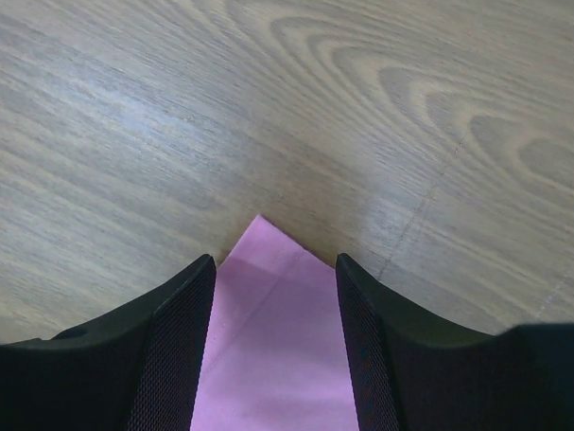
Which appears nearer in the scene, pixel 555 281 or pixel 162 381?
pixel 162 381

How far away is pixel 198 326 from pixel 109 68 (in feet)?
0.36

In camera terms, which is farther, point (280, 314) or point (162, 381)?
point (280, 314)

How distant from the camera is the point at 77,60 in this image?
0.503 ft

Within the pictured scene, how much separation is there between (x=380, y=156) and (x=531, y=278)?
83 millimetres

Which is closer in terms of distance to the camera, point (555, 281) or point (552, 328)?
point (552, 328)

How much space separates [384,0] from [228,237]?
11.4 centimetres

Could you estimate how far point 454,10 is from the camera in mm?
146

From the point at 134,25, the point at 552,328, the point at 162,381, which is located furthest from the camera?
the point at 134,25

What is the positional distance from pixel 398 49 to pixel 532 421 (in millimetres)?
143

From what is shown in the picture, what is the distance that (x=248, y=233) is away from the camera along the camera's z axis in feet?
0.52

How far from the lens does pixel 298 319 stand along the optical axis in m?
0.16

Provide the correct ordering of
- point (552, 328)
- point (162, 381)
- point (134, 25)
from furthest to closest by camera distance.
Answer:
point (134, 25) → point (162, 381) → point (552, 328)

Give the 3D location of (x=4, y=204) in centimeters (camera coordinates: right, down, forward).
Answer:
(-12.3, -0.5, 16.2)

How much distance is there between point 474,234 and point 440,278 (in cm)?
2.3

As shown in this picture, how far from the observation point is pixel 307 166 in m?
0.15

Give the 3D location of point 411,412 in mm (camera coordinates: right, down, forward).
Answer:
(21, 33, 62)

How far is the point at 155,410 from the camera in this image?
85mm

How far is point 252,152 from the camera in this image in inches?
6.10

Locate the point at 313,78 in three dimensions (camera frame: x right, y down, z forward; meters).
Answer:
(0.011, -0.055, 0.151)

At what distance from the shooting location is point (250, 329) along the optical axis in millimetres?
164

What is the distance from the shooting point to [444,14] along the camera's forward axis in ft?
0.48

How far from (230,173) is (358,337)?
0.279 feet
